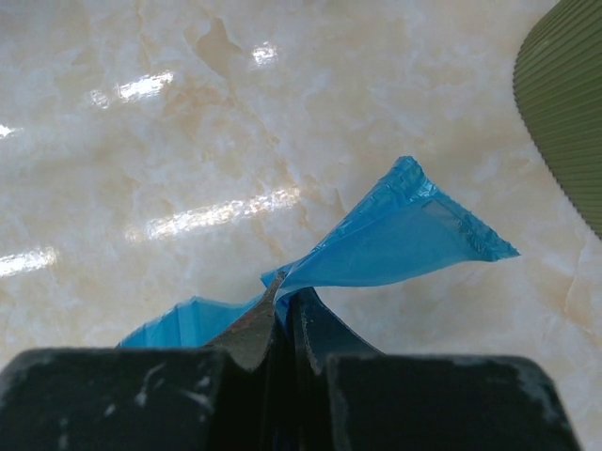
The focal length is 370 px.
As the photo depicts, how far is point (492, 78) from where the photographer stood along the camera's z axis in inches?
10.19

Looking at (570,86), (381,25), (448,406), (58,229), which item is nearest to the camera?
(448,406)

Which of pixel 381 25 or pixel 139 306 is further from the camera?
pixel 139 306

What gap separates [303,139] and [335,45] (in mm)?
70

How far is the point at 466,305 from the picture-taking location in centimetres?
27.1

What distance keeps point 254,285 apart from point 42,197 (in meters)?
0.18

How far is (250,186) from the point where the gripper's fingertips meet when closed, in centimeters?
13.8

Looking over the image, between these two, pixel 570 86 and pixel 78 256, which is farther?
pixel 78 256

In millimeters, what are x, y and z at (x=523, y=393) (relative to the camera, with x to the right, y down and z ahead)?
(19, 14, 31)

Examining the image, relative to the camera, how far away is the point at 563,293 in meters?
0.27

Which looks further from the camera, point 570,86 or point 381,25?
point 381,25

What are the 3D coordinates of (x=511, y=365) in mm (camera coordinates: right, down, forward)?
(19, 12, 33)

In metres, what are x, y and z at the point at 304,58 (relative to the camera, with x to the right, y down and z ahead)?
(0.002, -0.122, 0.264)

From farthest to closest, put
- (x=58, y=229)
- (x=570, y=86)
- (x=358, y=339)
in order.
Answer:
(x=58, y=229)
(x=570, y=86)
(x=358, y=339)

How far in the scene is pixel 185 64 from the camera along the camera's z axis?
0.881 ft

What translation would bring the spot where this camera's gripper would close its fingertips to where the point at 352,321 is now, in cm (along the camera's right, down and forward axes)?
(4.2, 5.0, 12.7)

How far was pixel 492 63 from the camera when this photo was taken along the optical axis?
258 millimetres

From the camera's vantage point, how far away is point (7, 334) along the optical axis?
0.949ft

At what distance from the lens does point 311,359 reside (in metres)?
0.07

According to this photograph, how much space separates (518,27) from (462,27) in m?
0.04

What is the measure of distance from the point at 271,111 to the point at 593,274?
26.3cm

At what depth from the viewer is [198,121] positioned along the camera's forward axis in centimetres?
27.1

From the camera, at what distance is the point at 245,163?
0.27 meters

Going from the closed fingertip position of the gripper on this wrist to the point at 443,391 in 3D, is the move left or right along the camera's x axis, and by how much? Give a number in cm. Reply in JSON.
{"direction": "right", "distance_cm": 1.6}

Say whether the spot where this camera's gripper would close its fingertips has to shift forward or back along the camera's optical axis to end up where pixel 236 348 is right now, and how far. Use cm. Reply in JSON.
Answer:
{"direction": "back", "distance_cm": 7.5}

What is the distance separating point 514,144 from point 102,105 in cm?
30.3

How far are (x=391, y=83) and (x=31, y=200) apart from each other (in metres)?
0.29
